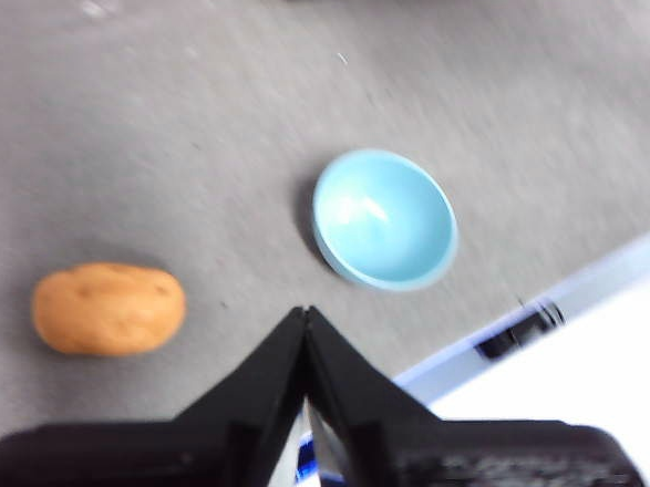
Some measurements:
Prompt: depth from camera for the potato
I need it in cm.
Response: 31.1 centimeters

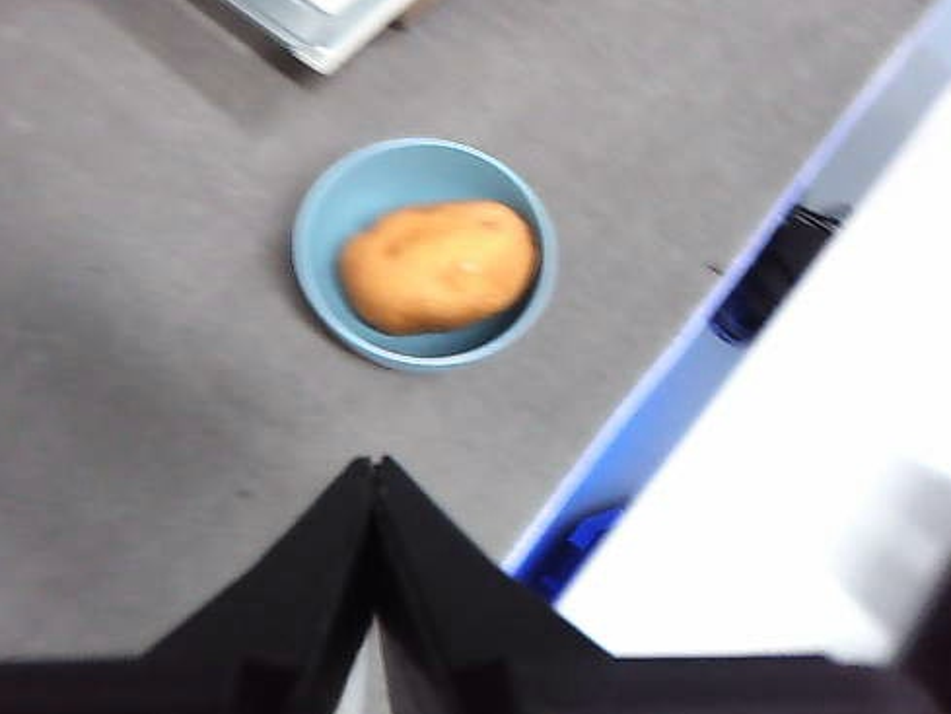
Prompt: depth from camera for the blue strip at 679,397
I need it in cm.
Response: 44.0 centimeters

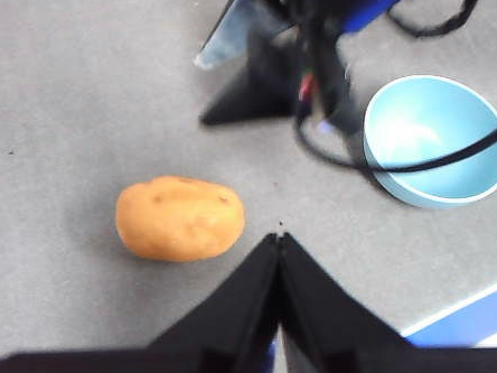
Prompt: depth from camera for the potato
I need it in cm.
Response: 35.0 centimeters

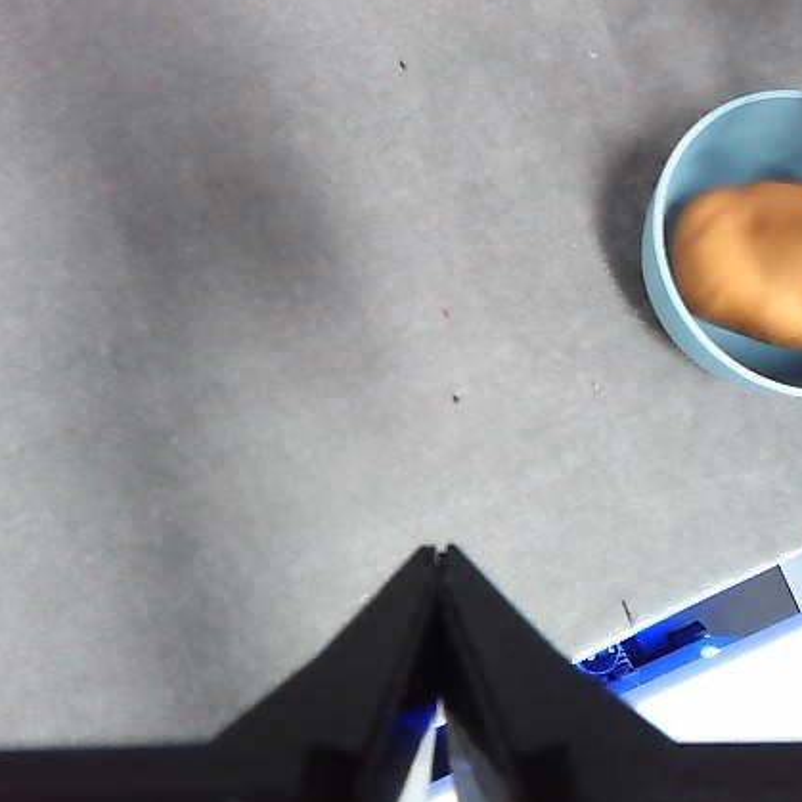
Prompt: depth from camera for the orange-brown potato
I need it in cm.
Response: 32.3 centimeters

